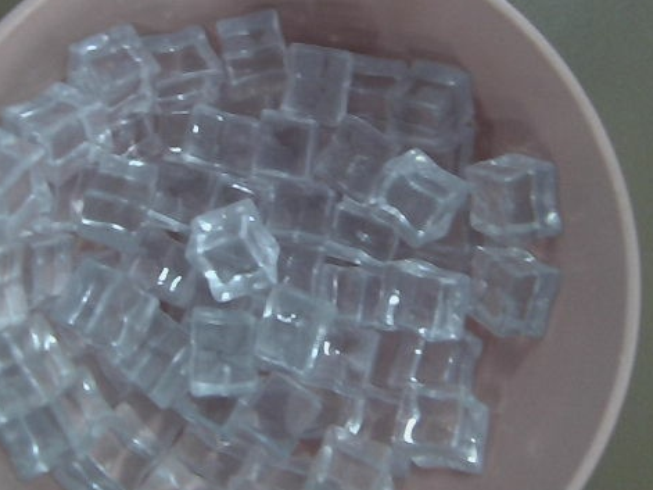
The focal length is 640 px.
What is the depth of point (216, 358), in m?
0.209
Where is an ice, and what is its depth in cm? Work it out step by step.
Location: (515, 288)
Edge pixels: (516, 249), (516, 335)
Size in pixels = 335 - 249 = 86 px
True size: about 2.7 cm
Distance from the camera = focal length * true size / size in pixels = 640 * 2.7 / 86 = 20.1 cm
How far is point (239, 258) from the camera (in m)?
0.205
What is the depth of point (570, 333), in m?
0.196
